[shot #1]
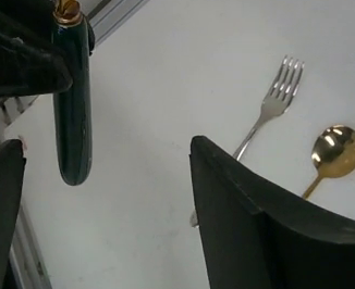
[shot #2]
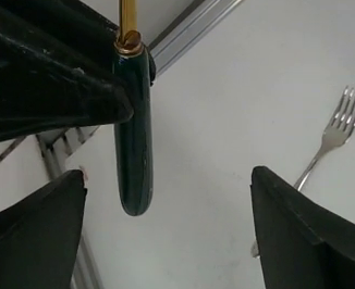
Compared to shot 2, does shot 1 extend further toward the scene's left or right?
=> right
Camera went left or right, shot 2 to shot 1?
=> right
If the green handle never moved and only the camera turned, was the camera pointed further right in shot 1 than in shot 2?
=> yes
